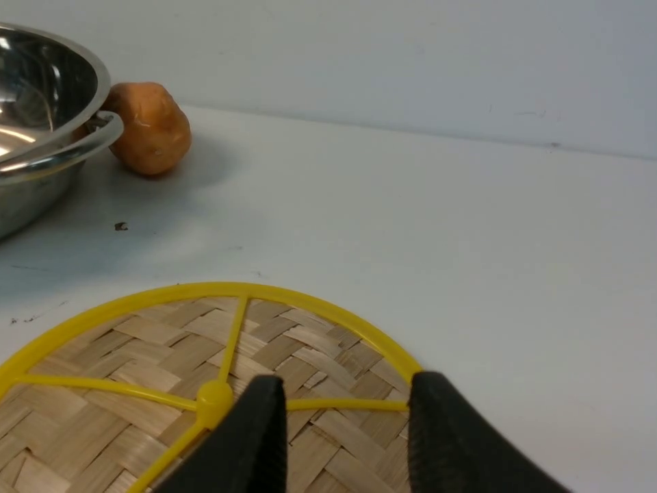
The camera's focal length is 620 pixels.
camera proximity the point at (356, 389) vs the point at (495, 211):
the point at (356, 389)
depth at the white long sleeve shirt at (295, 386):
not in view
the point at (187, 55) depth value:
58.2 centimetres
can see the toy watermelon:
no
